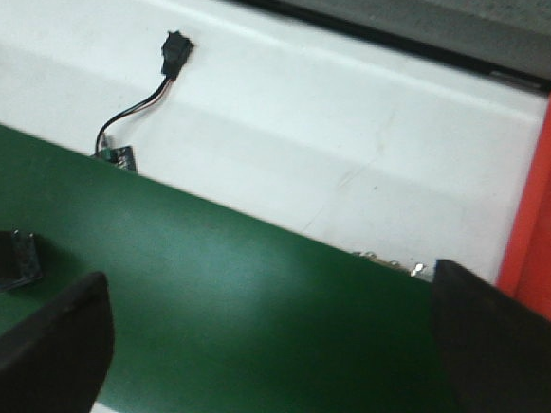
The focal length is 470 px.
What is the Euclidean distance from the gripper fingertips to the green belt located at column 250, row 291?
187 mm
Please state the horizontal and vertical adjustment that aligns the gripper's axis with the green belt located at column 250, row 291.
left: 14 mm, down: 103 mm
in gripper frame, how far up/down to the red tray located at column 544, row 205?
down: 74 mm
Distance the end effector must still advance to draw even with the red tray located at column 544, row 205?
225 mm
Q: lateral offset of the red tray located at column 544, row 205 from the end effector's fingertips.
right: 203 mm
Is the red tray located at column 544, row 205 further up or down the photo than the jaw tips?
up
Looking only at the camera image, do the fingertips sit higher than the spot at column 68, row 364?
yes
